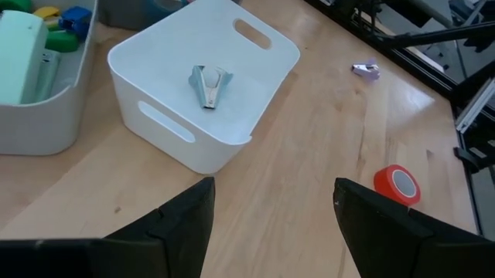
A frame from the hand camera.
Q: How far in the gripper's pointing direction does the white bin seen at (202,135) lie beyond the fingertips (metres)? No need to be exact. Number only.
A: 0.10
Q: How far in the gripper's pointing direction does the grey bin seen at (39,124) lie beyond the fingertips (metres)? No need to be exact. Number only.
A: 0.07
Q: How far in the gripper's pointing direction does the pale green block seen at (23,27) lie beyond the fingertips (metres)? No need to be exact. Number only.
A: 0.14
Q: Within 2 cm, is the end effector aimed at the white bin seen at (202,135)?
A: No.
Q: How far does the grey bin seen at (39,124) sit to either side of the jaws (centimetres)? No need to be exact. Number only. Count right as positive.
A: -16
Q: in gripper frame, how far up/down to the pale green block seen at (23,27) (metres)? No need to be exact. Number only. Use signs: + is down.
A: -0.08
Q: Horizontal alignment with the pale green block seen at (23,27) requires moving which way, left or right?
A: left
